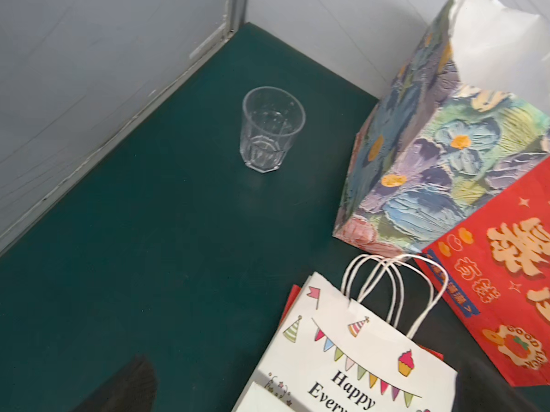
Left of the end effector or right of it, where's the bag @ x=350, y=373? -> Right
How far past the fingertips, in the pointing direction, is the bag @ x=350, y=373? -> 158 millimetres
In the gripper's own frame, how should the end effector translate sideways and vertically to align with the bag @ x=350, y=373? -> Right 51 millimetres, down 222 millimetres
